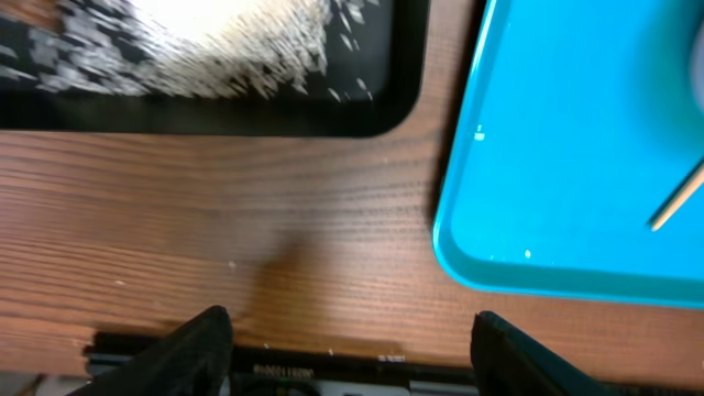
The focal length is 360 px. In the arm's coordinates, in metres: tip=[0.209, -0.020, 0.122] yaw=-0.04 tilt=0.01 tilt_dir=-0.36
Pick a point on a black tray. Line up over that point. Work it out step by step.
Black tray: pixel (297, 114)
Where the gripper would land: (350, 156)
Error right in the picture ≈ -0.028 m
Error up in the picture ≈ 0.029 m
Picture right, in the arm's axes = (cos(yaw), sin(yaw)) = (cos(-0.04), sin(-0.04)) = (0.999, -0.040)
Picture up, in the arm's axes = (-sin(yaw), cos(yaw)) = (0.040, 0.999)
Move = error right · picture right + error up · picture up = -0.028 · (0.999, -0.040) + 0.029 · (0.040, 0.999) = (-0.027, 0.030) m
Target = tip + move = (0.209, -0.020) + (-0.027, 0.030) = (0.182, 0.010) m
Length of the move = √((-0.027)² + 0.030²) = 0.040 m
Lined up before moving (within 0.02 m)? 0.040 ≥ 0.02, so no
